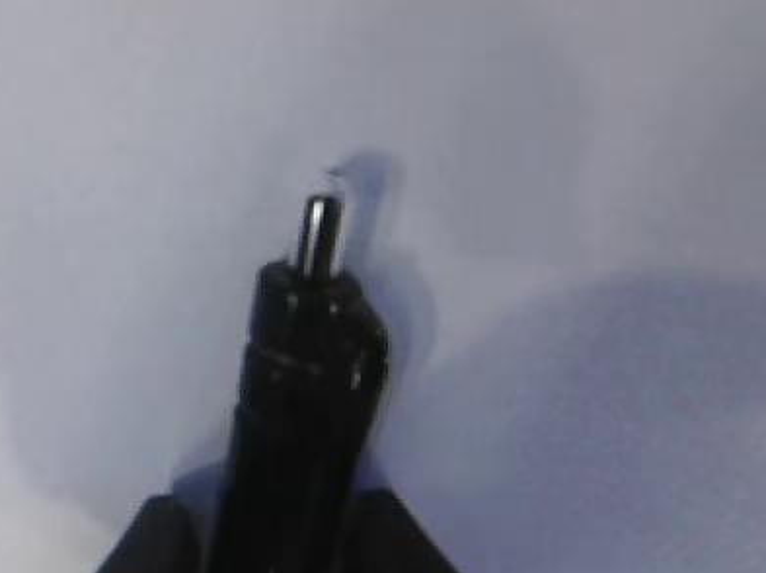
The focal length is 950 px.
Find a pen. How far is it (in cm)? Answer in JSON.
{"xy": [316, 349], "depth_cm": 9.8}
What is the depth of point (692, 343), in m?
0.10
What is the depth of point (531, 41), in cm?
9.6
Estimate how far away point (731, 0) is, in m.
0.09
